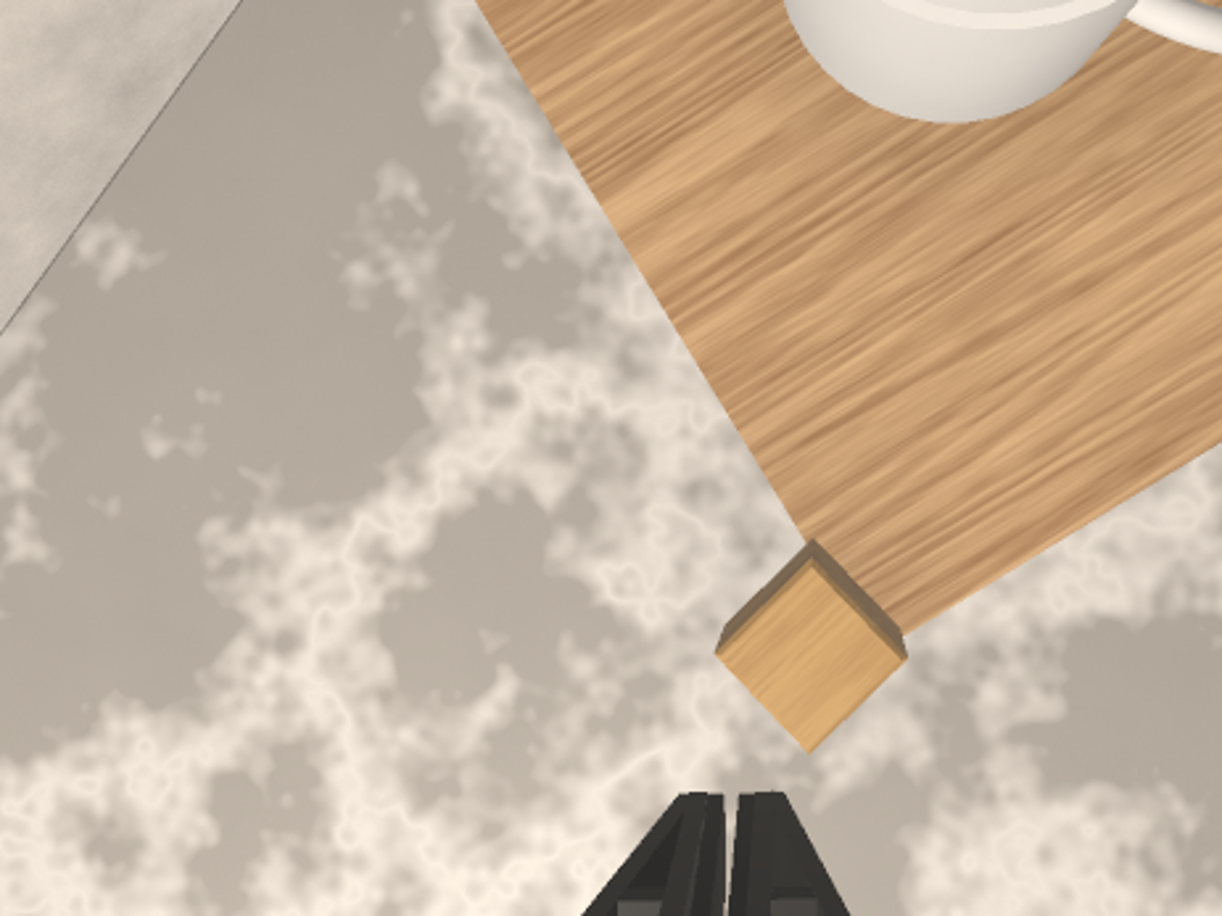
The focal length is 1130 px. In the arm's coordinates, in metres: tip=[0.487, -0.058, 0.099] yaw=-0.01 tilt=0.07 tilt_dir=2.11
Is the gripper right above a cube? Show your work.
Cube: at (811, 645)
Going straight down, the gripper lands at: (778, 607)
Offset right in the image ≈ 0.007 m
Offset up in the image ≈ -0.008 m
Image right, in the arm's axes = (cos(yaw), sin(yaw)) = (cos(-0.01), sin(-0.01)) = (1.000, -0.010)
Image up, in the arm's axes = (-sin(yaw), cos(yaw)) = (0.010, 1.000)
Move = offset right × image right + offset up × image up = 0.007 × (1.000, -0.010) + (-0.008) × (0.010, 1.000) = (0.007, -0.008) m
Goal = tip + move = (0.487, -0.058) + (0.007, -0.008) = (0.494, -0.066) m
Distance to move = √(0.007² + (-0.008)²) = 0.011 m
Lined up (within 0.02 m)? 0.011 < 0.02, so yes
